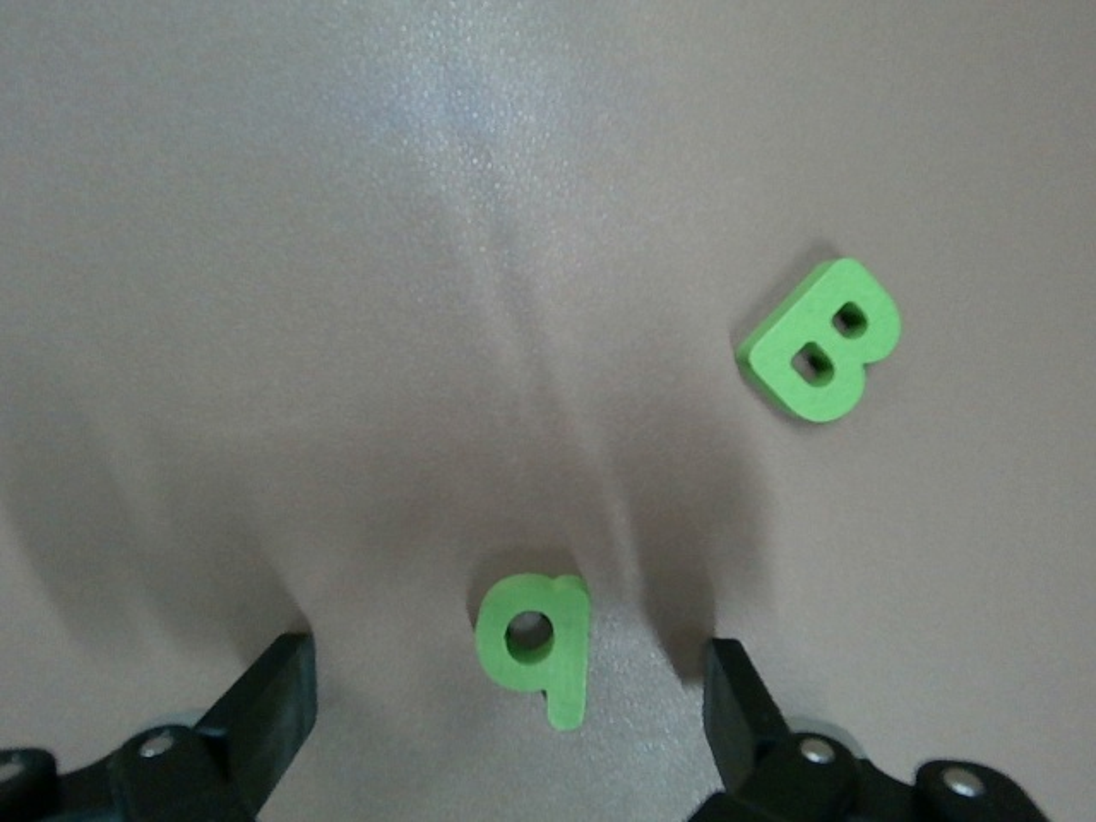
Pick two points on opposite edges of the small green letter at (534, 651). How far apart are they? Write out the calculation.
Physical size ~ 2.3 cm
Endpoints: (477, 648), (586, 654)
Size in pixels = sqrt((586 - 477)**2 + (654 - 648)**2) = 109 px
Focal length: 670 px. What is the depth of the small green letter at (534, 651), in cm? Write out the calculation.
Depth = focal length * physical size / size in pixels = 670 * 2.3 / 109 = 14.1 cm
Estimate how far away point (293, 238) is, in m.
0.134
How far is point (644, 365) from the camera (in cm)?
14.3
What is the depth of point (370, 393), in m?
0.139
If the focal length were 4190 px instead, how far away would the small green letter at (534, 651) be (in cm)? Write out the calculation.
Depth = focal length * physical size / size in pixels = 4190 * 2.3 / 109 = 88.4 cm
